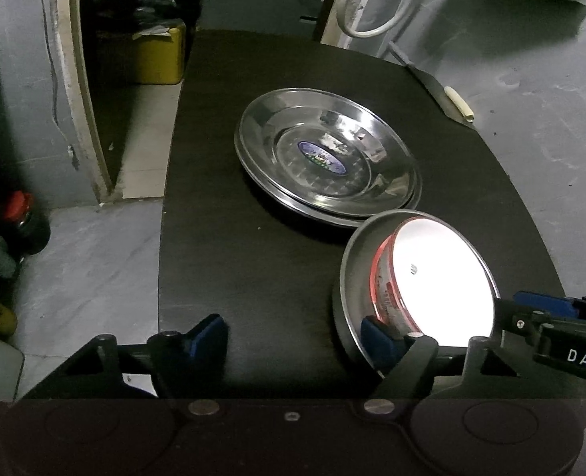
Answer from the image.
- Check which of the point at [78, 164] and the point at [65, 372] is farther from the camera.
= point at [78, 164]
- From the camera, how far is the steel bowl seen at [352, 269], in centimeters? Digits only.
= 16.1
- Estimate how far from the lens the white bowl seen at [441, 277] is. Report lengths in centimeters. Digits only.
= 15.8
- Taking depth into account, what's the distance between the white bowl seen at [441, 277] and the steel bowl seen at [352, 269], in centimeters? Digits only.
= 5.4
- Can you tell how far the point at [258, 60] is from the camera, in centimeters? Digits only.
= 36.6
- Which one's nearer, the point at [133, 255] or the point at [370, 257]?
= point at [370, 257]
